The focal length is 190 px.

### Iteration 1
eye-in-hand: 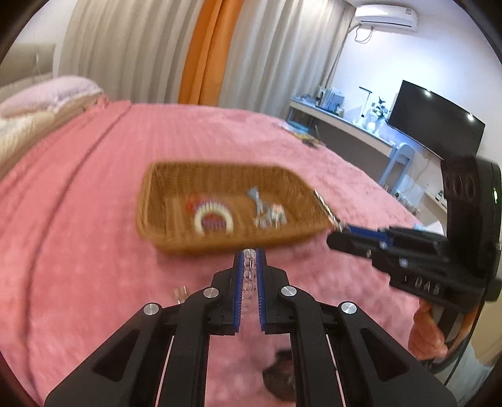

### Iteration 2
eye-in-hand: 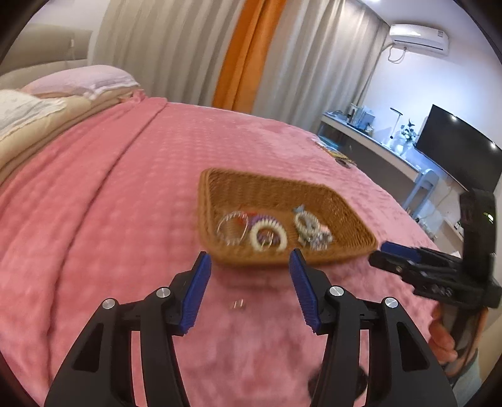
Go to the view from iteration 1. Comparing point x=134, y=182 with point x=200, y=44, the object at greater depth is point x=200, y=44.
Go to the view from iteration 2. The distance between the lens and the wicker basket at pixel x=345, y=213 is 35.4 centimetres.
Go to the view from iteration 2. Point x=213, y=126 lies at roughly 76.5 centimetres from the camera.
